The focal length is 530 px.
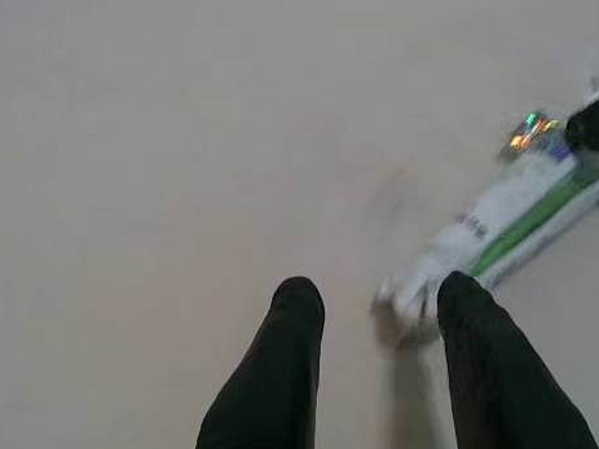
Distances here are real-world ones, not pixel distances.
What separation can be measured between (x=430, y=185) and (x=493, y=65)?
2.87 inches

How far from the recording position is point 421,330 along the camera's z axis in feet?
0.47

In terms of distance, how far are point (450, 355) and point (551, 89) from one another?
5.76 inches

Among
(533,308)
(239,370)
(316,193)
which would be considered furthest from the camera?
(316,193)

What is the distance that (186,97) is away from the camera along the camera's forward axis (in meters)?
0.21

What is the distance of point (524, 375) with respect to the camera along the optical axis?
6.9 cm

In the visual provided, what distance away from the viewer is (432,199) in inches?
6.64

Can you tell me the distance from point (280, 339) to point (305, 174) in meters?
0.11

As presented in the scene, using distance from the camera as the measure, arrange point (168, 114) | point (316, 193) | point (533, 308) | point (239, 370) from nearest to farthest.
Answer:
point (239, 370) < point (533, 308) < point (316, 193) < point (168, 114)

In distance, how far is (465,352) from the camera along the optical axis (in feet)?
0.27

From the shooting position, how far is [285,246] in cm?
16.3

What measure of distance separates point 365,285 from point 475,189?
0.05 metres

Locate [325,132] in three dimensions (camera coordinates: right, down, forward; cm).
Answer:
(1.0, -3.4, 19.4)

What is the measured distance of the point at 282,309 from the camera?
0.09 meters

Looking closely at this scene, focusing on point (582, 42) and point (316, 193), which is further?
point (582, 42)

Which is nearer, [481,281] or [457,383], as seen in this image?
[457,383]

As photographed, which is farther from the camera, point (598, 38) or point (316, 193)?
point (598, 38)

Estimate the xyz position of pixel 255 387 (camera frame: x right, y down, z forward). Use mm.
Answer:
(-6, 21, 70)

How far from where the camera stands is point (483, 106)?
7.62 inches

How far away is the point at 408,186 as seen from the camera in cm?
17.3

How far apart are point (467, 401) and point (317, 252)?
8.6 centimetres

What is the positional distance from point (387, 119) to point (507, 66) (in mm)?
59

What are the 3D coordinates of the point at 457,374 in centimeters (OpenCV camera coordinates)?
(2.6, 2.5, 8.5)
